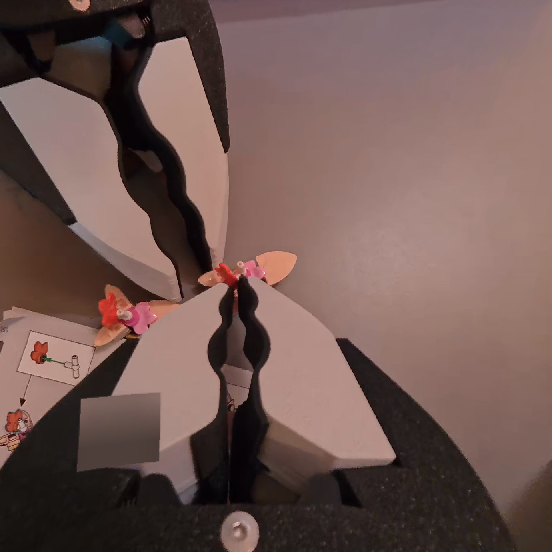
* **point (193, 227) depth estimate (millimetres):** 145
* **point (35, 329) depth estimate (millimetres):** 143
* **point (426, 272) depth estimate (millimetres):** 175
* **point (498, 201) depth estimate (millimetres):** 191
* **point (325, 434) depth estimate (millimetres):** 66
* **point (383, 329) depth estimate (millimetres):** 164
